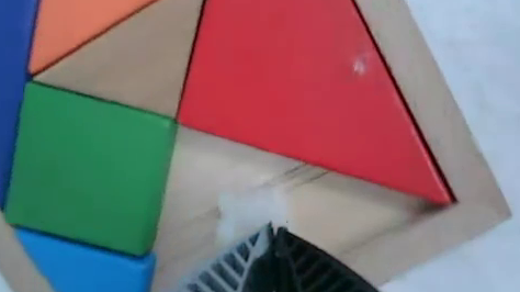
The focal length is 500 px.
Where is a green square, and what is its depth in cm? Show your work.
Pixel: (89, 164)
Endpoints: (15, 151), (163, 189)
Size in pixels = sqrt((163 - 15)^2 + (189 - 151)^2) = 153 px
Real size: about 3.4 cm
Depth = focal length * real size / size in pixels = 500 * 3.4 / 153 = 11.1 cm
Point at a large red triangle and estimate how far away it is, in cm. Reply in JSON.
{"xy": [292, 76], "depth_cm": 11.0}
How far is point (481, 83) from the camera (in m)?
0.114
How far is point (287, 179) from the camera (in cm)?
12.0
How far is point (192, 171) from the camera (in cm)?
12.0
